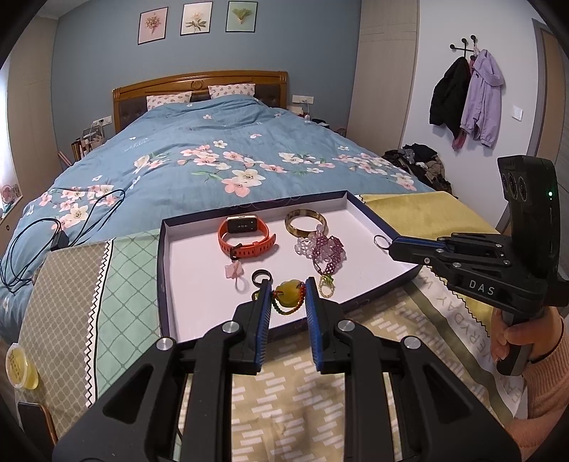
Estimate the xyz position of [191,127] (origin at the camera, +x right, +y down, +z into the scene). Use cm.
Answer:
(-53.9, -57.9, 106.3)

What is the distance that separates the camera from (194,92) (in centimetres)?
163.2

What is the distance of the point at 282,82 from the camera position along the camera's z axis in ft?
6.221

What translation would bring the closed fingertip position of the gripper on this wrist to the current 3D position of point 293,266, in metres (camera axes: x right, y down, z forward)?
(0.008, 0.010, 0.128)

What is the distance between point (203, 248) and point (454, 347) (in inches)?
13.13

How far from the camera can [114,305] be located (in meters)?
0.178

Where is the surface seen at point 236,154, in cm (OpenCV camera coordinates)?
(-19.1, -28.3, 78.0)

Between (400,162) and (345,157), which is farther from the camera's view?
(400,162)

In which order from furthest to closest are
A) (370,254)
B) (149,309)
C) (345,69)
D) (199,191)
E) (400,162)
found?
(345,69), (400,162), (199,191), (370,254), (149,309)

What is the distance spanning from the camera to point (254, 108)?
5.239 ft

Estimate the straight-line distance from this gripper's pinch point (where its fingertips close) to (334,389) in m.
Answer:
0.110

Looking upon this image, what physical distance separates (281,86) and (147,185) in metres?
1.988

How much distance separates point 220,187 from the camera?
1.669 ft

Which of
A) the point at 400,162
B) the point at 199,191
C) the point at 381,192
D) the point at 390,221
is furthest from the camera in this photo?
the point at 400,162

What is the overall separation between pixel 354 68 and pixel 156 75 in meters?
2.228

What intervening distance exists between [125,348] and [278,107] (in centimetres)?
233.5

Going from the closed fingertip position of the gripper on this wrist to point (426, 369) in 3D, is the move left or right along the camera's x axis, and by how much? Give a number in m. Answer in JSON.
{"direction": "right", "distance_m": 0.048}

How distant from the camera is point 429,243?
0.164 metres

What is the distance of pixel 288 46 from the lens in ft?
5.607

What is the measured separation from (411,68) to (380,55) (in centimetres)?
48.5

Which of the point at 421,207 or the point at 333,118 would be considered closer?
the point at 421,207

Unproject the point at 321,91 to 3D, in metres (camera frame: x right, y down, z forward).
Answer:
(0.396, -1.586, 2.155)

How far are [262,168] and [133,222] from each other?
16.74 inches

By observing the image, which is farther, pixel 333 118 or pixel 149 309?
pixel 333 118

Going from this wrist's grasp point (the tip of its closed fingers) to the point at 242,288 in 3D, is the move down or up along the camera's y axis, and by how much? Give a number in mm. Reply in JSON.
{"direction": "down", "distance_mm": 29}

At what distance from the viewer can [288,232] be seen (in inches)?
12.12

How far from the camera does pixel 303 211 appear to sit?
0.344 metres
